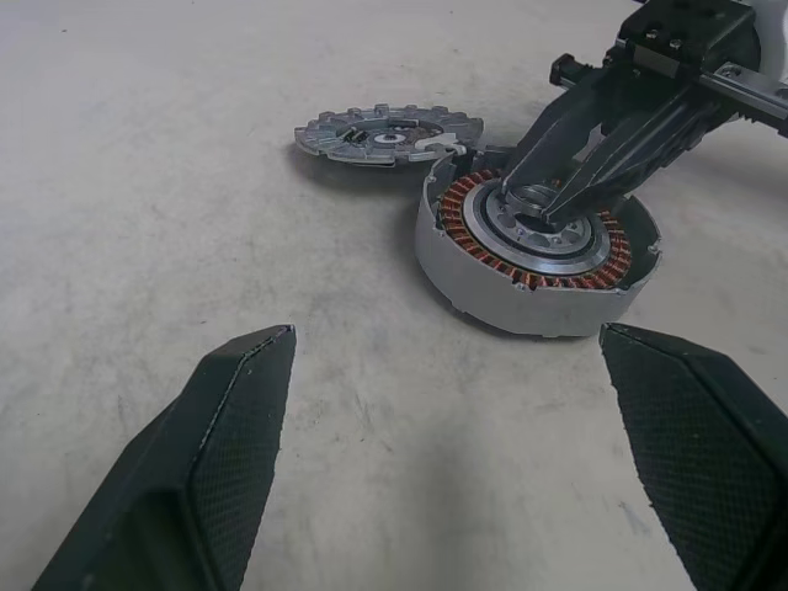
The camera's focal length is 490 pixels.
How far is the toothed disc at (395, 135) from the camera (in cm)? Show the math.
Physical size ≈ 7.8 cm
Edges: (294, 132), (479, 139)
Size in pixels = √((479 − 294)² + (139 − 132)²) = 185 px
Depth = focal length × physical size ÷ size in pixels = 490 × 7.8 ÷ 185 = 20.7 cm
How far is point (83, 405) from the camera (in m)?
0.127
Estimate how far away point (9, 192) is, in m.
0.178
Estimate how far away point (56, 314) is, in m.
0.146
